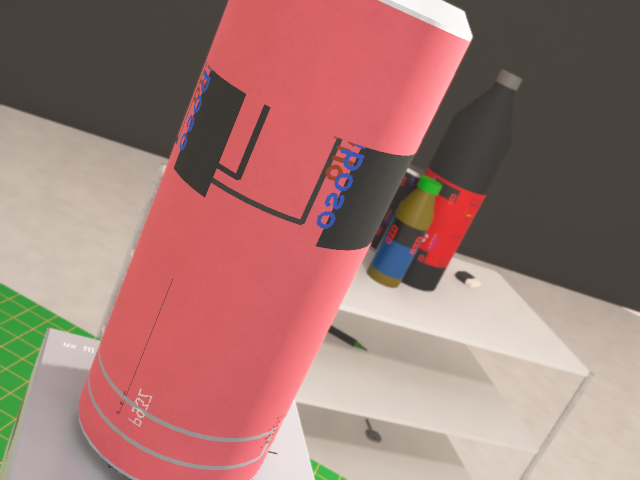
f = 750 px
1. Let me know whether the spot at <115, 261> is farther from the camera than 4 m.
[A] No
[B] Yes
A
2. Depth order question: does the spot at <360, 62> come after the spot at <365, 263> going away from the camera?
[A] Yes
[B] No
B
3. From this vantage point, how far off is the spot at <92, 73>?
[A] 1.432 m
[B] 3.108 m
B
4. How far from the camera would you say the spot at <412, 177> is?
[A] 0.530 m
[B] 0.263 m
[C] 1.066 m
C
5. Report the depth value at the spot at <270, 291>.
[A] 0.066 m
[B] 0.104 m
[C] 0.165 m
C
